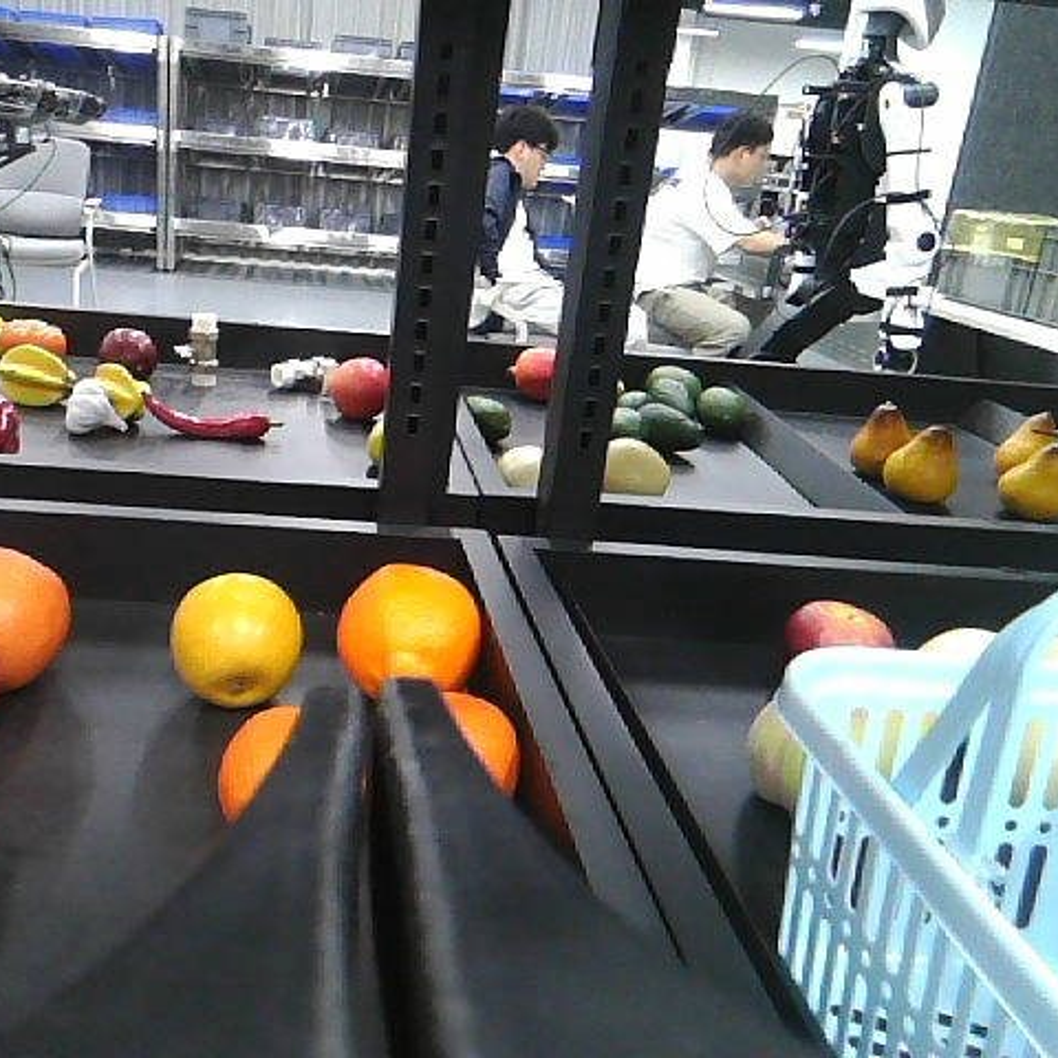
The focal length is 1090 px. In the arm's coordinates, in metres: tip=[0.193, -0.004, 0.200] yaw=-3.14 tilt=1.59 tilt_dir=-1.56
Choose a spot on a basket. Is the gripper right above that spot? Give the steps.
Basket: pixel (942, 924)
Going straight down, the gripper lands at: (375, 757)
Error right in the image ~ 0.200 m
Error up in the image ~ 0.170 m, after correcting for the viewing angle (in raw pixels, the point is below the landing spot)
Image right, in the arm's axes = (cos(yaw), sin(yaw)) = (cos(-3.14), sin(-3.14)) = (-1.000, -0.002)
Image up, in the arm's axes = (-sin(yaw), cos(yaw)) = (0.002, -1.000)
Move = error right * image right + error up * image up = 0.200 * (-1.000, -0.002) + 0.170 * (0.002, -1.000) = (-0.200, -0.170) m
Target = tip + move = (0.193, -0.004) + (-0.200, -0.170) = (-0.007, -0.174) m
Distance to move = sqrt((-0.200)**2 + (-0.170)**2) = 0.262 m
Lined up (within 0.02 m)? 0.262 >= 0.02, so no
